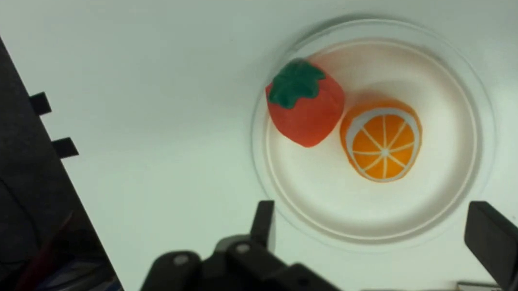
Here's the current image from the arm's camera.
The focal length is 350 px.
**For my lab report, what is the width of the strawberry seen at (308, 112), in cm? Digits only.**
5.1

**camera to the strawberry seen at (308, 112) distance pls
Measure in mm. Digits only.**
228

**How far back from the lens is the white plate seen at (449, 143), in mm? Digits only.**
261

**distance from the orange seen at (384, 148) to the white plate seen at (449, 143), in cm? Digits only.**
6.5

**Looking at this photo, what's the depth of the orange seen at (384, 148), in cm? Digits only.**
22.7

